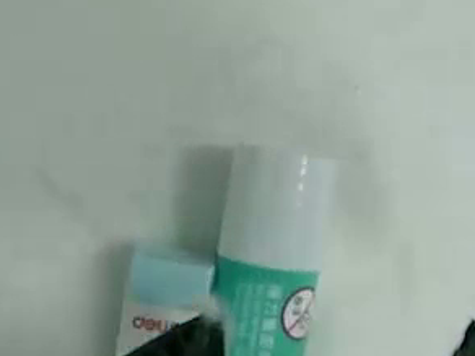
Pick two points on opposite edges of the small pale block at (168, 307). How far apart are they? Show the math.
Actual size ≈ 1.5 cm
Opposite edges: (123, 300), (201, 312)
Apparent size = √((201 − 123)² + (312 − 300)²) = 79 px
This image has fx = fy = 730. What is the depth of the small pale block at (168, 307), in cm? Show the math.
Depth = focal length × actual size ÷ apparent size = 730 × 1.5 ÷ 79 = 13.9 cm
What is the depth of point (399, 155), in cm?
15.5
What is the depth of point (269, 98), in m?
0.153
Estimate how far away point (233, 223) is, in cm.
13.8
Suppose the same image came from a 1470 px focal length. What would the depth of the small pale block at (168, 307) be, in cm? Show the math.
Depth = focal length × actual size ÷ apparent size = 1470 × 1.5 ÷ 79 = 27.9 cm
